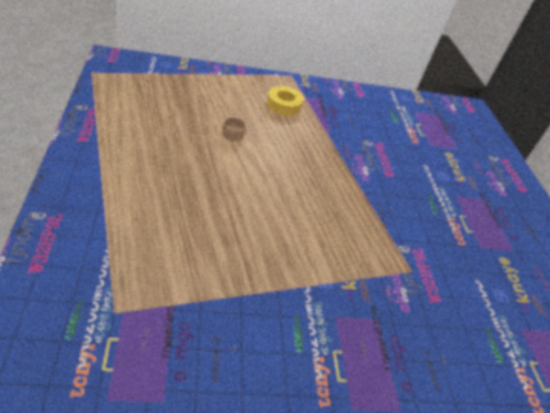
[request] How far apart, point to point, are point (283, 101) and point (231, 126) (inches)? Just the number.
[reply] 4.2
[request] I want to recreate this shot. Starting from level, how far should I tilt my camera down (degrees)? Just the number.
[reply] 43
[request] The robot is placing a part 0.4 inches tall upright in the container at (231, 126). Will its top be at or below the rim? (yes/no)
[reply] yes
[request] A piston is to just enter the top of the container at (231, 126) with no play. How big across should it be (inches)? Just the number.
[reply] 1.2
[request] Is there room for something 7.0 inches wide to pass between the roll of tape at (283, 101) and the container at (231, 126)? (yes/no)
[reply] no
